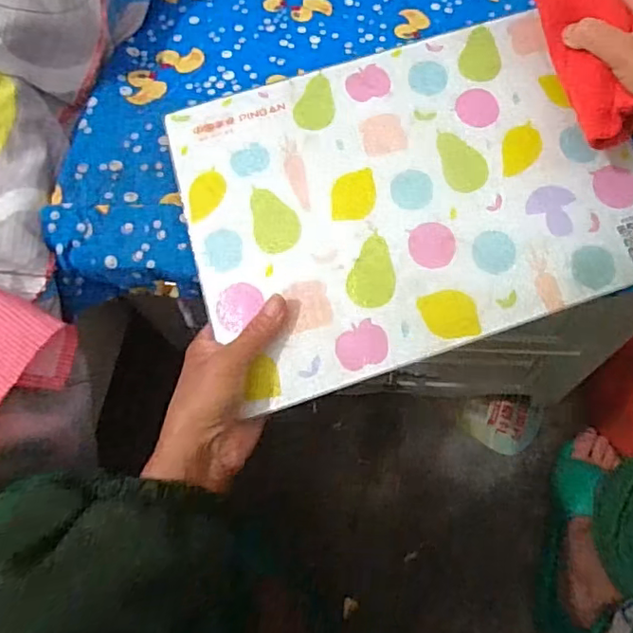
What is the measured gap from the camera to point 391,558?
2.639ft

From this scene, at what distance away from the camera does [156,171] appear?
1.475ft

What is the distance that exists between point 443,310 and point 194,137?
0.779ft

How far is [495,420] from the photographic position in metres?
0.84

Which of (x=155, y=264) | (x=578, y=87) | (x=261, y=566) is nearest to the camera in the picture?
(x=578, y=87)

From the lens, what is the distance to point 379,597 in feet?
2.59

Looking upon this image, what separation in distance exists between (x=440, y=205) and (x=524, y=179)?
2.71 inches

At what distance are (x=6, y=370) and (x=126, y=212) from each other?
0.13 meters

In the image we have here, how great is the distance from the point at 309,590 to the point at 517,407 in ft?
1.22

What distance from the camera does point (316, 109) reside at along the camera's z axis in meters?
0.43

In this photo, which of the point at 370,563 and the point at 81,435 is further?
the point at 370,563

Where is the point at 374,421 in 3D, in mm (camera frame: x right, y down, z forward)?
(92, 146, 850)

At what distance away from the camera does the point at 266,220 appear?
0.42 metres

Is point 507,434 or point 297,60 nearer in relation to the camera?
point 297,60

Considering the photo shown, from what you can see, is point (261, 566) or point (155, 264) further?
point (261, 566)

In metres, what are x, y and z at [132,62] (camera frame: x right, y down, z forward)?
(-0.163, -0.230, 0.495)

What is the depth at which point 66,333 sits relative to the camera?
0.42 m

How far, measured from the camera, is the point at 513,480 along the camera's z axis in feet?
2.63

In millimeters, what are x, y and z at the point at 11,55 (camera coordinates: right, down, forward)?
(-229, -202, 433)

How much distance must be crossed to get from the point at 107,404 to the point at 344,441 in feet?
1.12

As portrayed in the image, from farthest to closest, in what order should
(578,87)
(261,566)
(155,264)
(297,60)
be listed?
1. (261,566)
2. (297,60)
3. (155,264)
4. (578,87)

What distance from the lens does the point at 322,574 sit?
797 millimetres

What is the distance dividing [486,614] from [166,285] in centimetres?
60.5
